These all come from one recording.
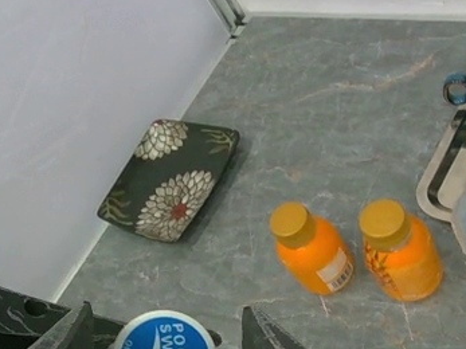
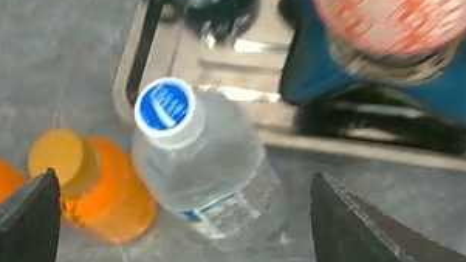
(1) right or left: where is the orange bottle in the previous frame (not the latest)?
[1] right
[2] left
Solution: [1]
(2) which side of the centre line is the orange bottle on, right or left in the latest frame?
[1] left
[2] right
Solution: [1]
